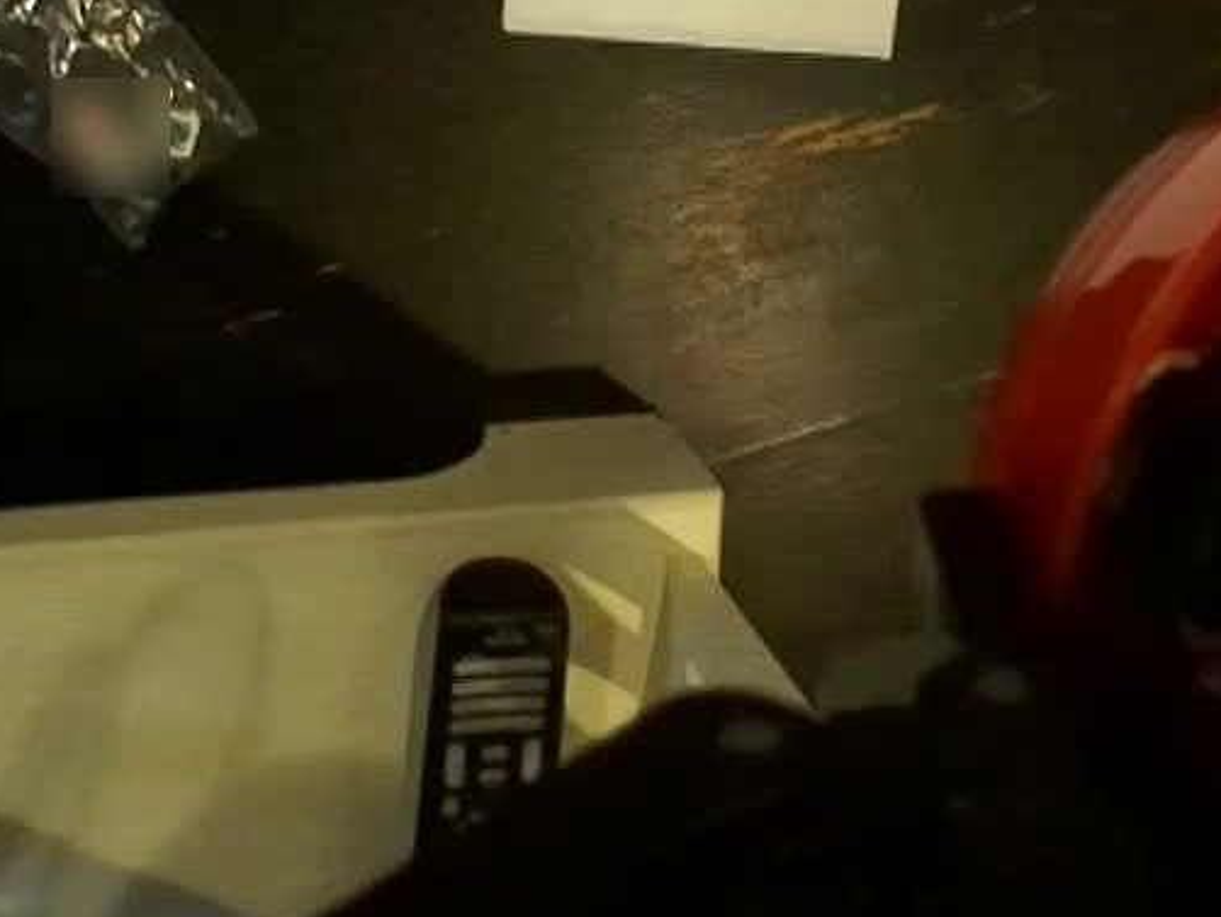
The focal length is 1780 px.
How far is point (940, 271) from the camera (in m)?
0.830
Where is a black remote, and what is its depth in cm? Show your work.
Pixel: (497, 621)
Edges: (427, 700), (563, 709)
Span in the image = sqrt((563 - 427)**2 + (709 - 700)**2) = 136 px
Actual span ~ 5.3 cm
Depth = focal length * actual span / span in the image = 1780 * 5.3 / 136 = 69.4 cm
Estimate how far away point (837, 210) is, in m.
0.802
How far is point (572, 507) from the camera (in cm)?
72.0
